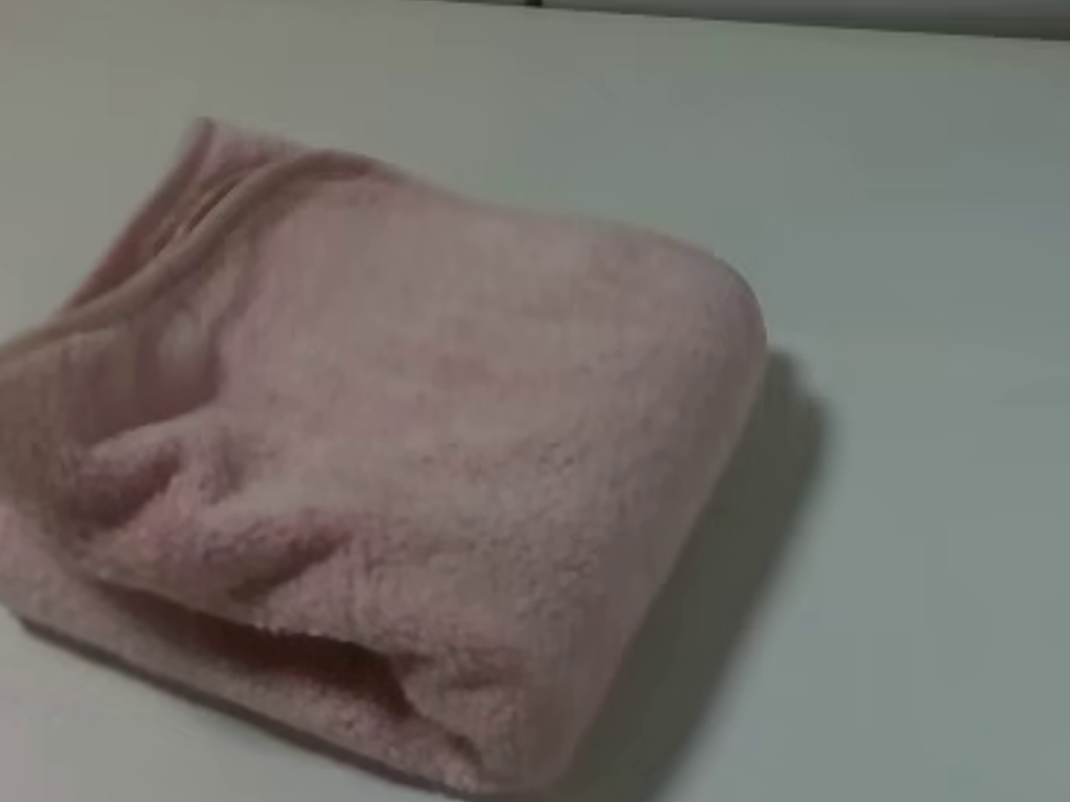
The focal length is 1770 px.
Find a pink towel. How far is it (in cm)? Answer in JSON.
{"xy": [368, 491], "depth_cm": 42.4}
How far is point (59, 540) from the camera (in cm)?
42.5
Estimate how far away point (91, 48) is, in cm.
62.9
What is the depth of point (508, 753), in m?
0.417
